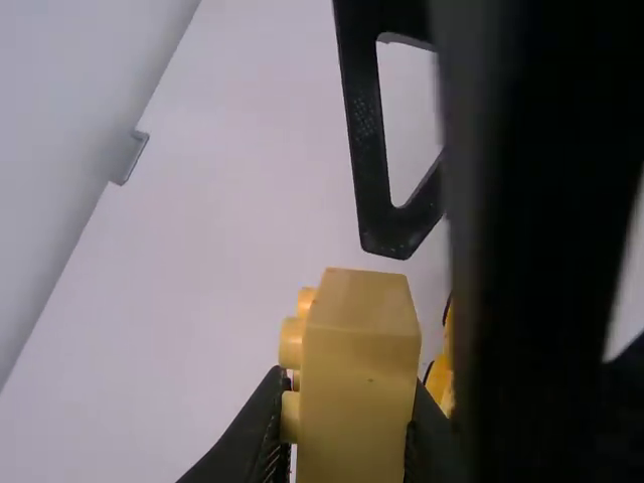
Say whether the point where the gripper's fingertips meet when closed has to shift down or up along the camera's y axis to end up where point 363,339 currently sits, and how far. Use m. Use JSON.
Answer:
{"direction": "up", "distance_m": 0.020}

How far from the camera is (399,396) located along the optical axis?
62 mm

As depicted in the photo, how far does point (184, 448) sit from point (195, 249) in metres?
0.168

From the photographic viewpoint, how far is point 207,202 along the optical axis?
374 mm

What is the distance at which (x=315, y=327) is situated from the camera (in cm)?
6.2

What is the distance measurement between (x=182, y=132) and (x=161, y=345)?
220 mm

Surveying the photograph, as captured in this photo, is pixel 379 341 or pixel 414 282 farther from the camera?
pixel 414 282

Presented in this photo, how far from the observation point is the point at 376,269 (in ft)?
0.949

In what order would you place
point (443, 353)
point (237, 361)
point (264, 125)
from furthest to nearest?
point (264, 125), point (237, 361), point (443, 353)

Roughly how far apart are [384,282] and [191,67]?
0.446 metres

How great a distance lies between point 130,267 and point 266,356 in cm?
18.8

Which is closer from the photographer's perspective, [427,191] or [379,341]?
[379,341]

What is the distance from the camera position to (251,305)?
323 millimetres

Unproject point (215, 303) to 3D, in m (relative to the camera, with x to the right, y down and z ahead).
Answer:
(-0.099, 0.050, 0.338)

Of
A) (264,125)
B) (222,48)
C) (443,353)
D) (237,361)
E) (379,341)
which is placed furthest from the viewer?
(222,48)

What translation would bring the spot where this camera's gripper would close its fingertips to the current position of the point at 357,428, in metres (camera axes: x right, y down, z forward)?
(0.004, -0.004, -0.031)

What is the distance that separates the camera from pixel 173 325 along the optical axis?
351mm

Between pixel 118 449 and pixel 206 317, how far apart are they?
140 millimetres

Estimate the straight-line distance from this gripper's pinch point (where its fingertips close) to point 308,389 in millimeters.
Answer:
32

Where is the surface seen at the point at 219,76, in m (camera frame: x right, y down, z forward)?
(-0.118, -0.179, 0.415)

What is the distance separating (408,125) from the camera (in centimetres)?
30.9

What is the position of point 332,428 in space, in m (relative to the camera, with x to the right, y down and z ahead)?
(0.000, 0.030, 0.065)

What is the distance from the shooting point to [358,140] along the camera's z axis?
10.4 cm

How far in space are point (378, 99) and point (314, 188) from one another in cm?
22.8

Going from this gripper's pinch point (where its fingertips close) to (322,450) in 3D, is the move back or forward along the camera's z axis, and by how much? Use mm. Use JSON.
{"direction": "back", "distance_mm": 28}

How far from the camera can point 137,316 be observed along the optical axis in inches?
14.66

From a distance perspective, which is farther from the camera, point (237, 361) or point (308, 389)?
point (237, 361)
